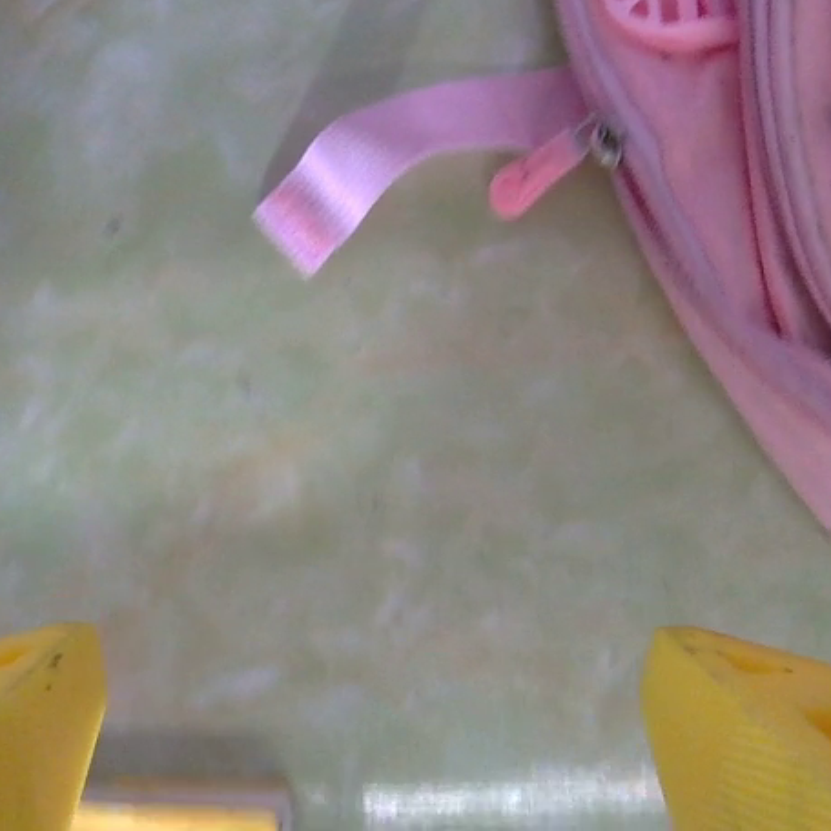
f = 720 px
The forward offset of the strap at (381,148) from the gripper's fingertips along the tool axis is 13cm.
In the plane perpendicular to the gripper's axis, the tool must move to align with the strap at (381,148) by 0cm right and 4cm up.
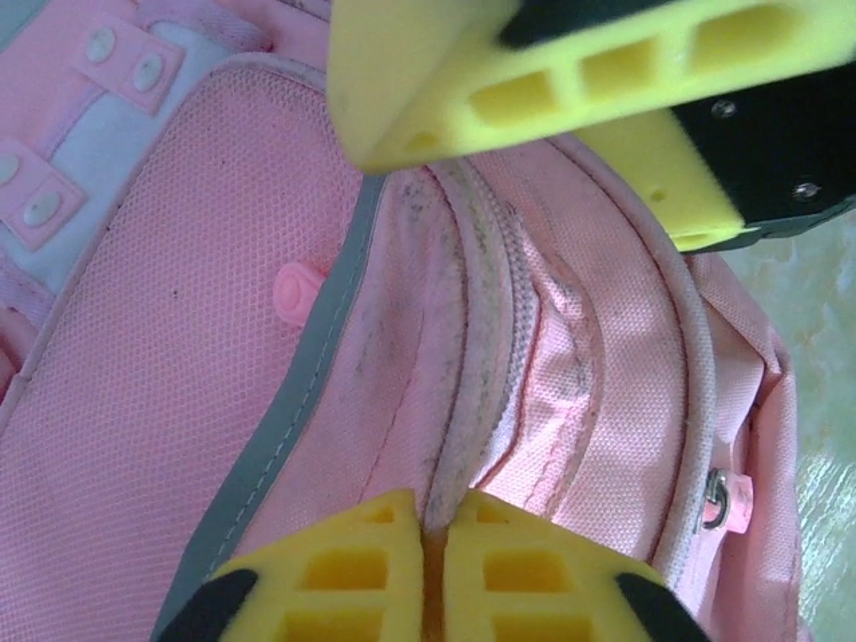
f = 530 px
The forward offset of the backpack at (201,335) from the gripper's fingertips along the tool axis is 6cm.
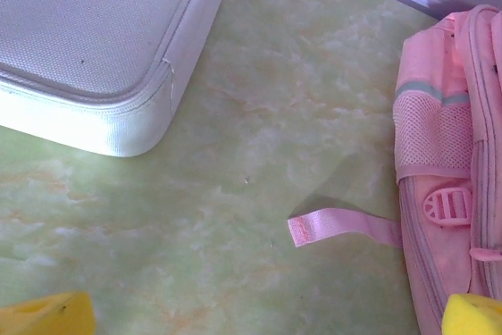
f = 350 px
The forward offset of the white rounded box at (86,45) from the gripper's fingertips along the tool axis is 16cm.
